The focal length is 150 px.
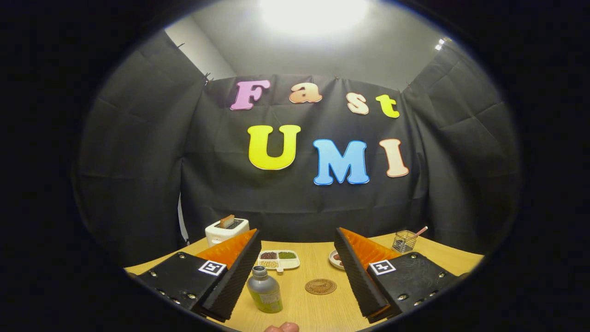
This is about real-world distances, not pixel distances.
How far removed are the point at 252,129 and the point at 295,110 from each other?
0.314 meters

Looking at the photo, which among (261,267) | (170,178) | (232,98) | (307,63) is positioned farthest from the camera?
(307,63)

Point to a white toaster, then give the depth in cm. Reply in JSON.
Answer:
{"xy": [224, 233], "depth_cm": 41.3}

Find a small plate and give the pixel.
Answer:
(336, 259)

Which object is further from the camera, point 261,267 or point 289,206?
point 289,206

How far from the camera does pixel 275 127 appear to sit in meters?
0.887

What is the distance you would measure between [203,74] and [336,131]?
1.341 meters

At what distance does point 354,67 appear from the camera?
1.600 m

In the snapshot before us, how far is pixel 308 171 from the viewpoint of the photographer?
83.6 centimetres

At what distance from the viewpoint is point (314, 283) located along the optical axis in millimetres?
317

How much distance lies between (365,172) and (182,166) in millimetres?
1184

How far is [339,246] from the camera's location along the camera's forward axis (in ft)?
0.417

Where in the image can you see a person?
(282, 328)

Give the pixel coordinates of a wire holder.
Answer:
[404,240]

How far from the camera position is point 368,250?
0.313ft

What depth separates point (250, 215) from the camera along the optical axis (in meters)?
0.768

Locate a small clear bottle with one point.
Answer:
(265, 291)

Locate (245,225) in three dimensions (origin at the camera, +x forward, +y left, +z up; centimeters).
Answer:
(53.5, 21.3, -24.0)

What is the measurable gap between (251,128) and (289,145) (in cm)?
27.3

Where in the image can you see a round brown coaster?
(321,286)

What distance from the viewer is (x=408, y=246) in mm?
430

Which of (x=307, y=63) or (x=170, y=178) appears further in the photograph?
(x=307, y=63)

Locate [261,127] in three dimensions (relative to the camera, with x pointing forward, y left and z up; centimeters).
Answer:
(87.8, 23.4, 31.9)
